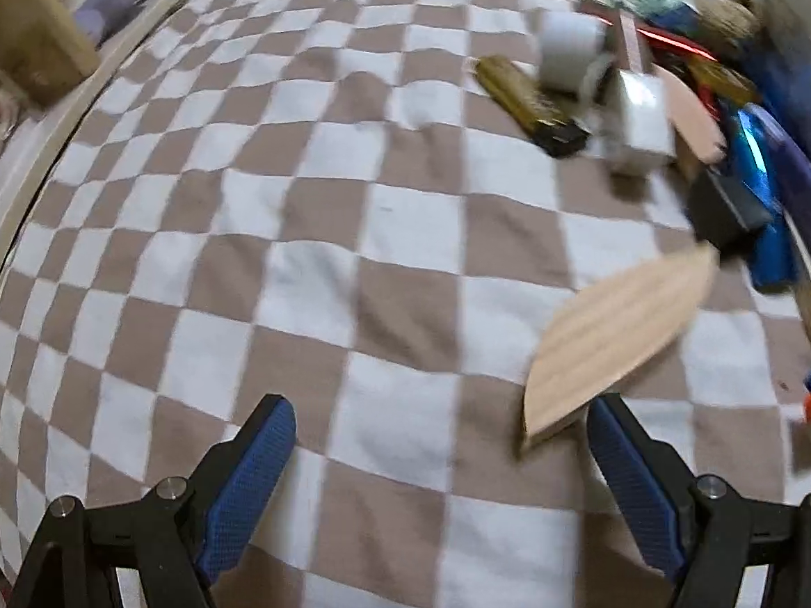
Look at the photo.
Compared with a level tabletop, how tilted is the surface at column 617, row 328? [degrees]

9°

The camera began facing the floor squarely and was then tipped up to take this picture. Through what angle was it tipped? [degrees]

28°

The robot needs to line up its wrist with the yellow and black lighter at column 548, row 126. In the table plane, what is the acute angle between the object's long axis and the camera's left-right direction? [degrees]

66°

